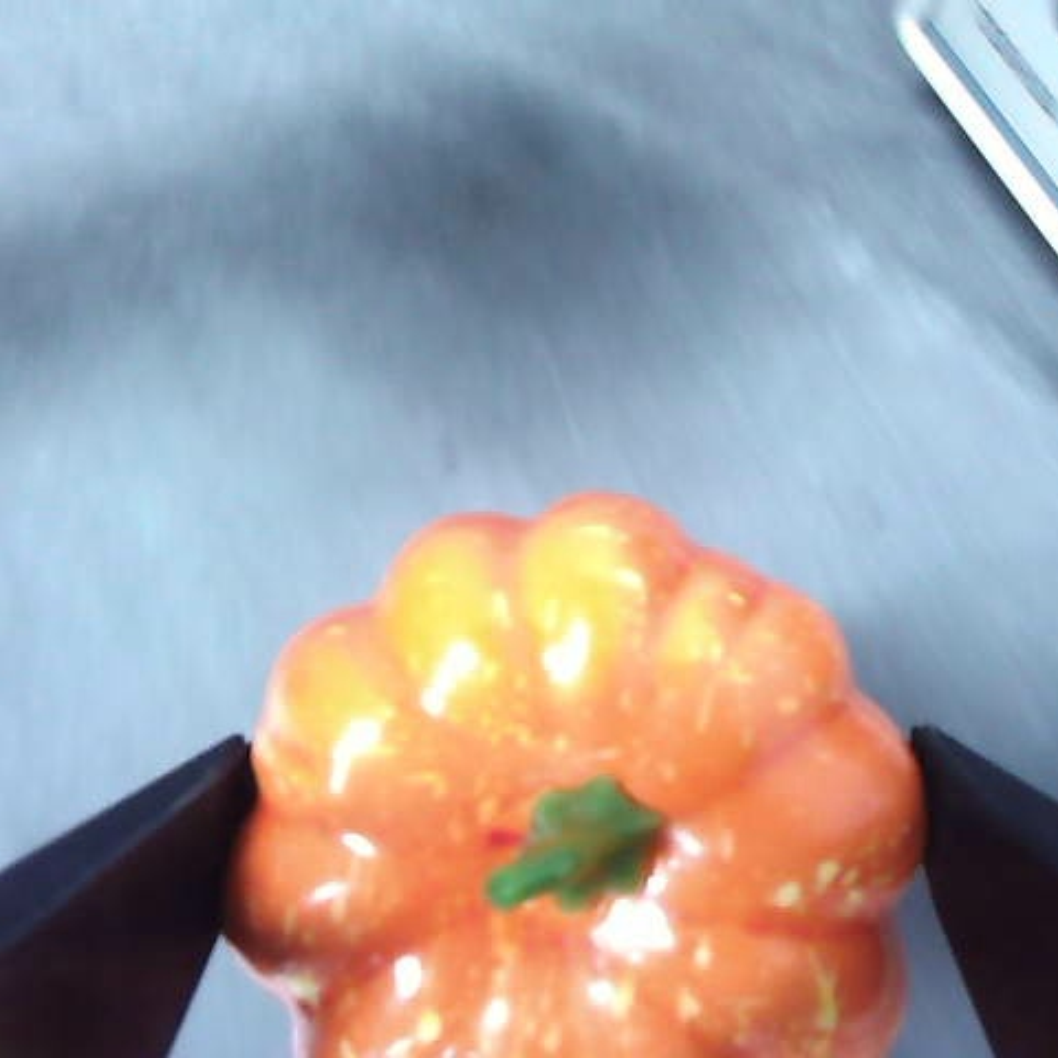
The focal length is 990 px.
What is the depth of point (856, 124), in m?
0.31
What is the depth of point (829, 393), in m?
0.28
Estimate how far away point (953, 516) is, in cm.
27.5
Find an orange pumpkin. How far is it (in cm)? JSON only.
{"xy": [589, 803], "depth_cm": 9.7}
